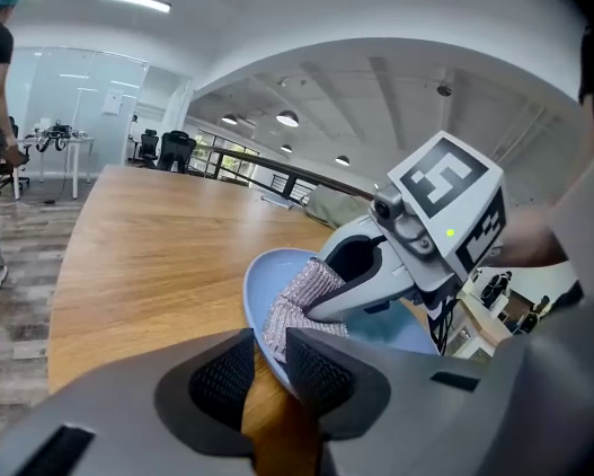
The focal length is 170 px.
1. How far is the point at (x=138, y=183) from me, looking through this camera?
331 mm
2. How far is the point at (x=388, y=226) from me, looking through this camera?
147 mm
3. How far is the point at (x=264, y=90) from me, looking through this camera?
3752 mm
